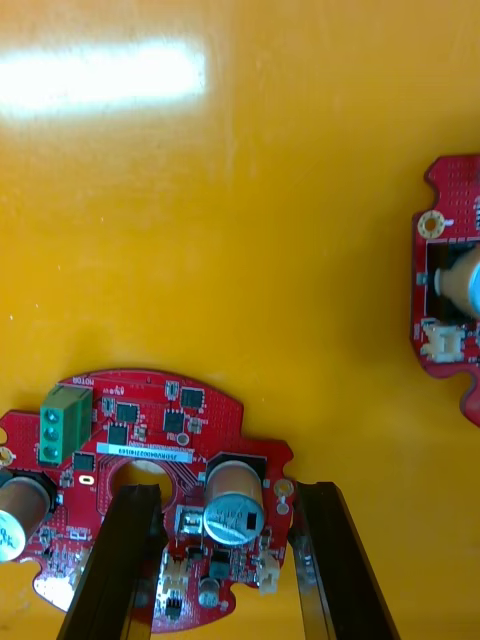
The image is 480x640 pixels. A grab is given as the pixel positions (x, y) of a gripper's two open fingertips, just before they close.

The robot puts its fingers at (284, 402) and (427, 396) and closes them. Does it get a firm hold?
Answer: No

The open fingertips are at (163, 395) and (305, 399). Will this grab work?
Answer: No

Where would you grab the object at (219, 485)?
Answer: [[166, 489], [300, 492]]

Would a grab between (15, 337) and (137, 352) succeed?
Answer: No

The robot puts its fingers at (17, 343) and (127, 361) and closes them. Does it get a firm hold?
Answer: No

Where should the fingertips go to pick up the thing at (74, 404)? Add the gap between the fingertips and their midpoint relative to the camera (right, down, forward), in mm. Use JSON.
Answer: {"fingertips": [[11, 404], [127, 425]], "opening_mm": 34, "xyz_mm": [-46, 30, 111]}

